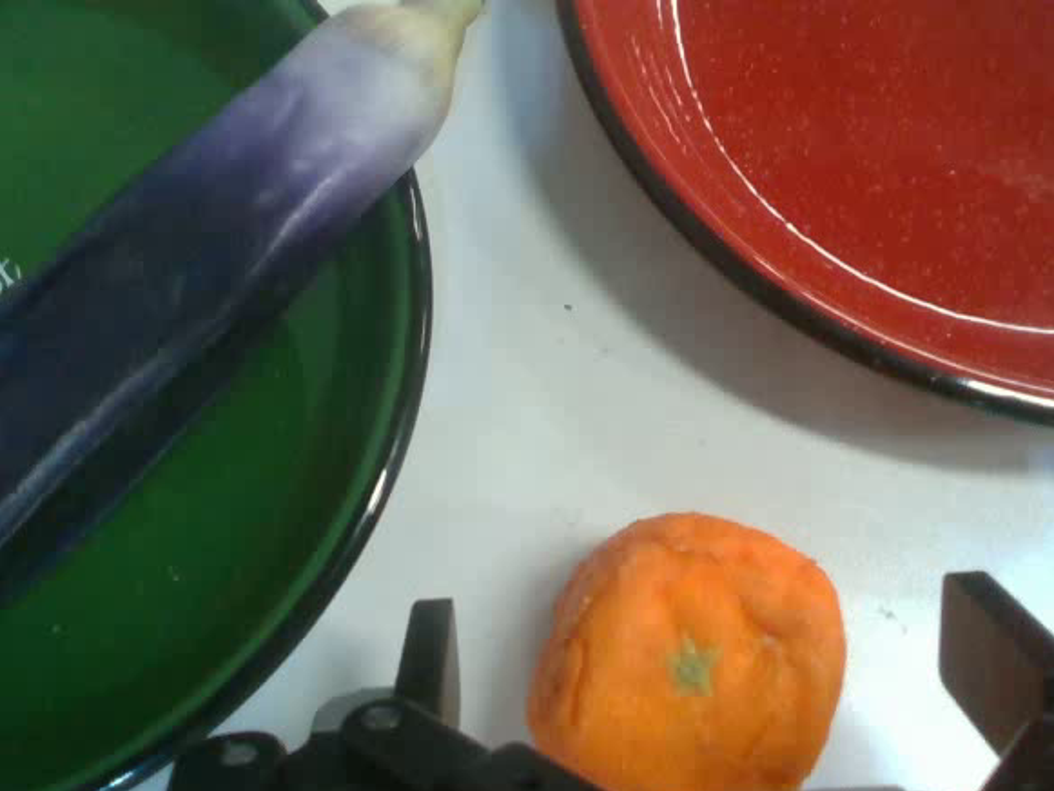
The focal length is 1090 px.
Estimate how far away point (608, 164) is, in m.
0.27
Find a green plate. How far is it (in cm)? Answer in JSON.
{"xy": [42, 98], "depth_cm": 26.7}
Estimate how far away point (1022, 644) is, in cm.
14.6
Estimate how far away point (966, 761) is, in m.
0.23
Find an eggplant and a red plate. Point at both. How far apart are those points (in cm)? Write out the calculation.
Eggplant: at (151, 303), depth ~ 20.1 cm
Red plate: at (864, 155), depth ~ 26.1 cm
Offset across the image ~ 15.6 cm
Depth offset = 26.1 - 20.1 = 6.0 cm
Straight-line distance = sqrt(offset across the image**2 + depth offset**2) = sqrt(15.6**2 + 6.0**2) = 16.7 cm
